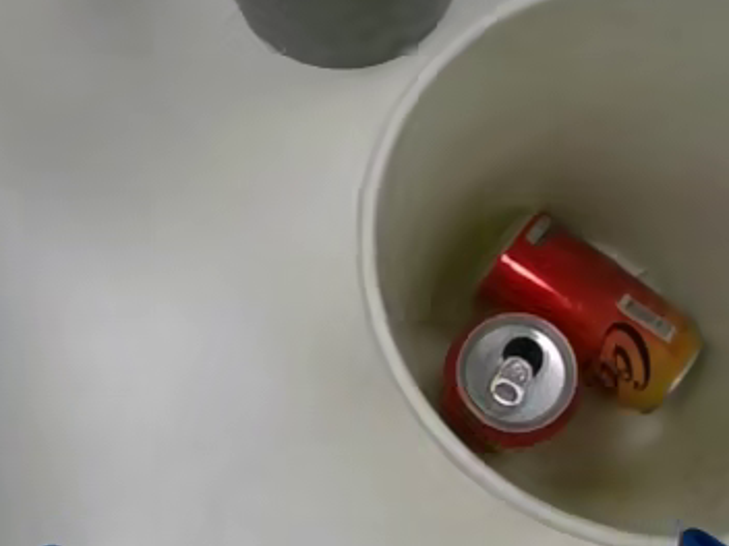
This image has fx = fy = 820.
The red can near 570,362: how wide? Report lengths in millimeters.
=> About 60 millimeters across.
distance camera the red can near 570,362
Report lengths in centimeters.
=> Depth: 36.4 centimeters.
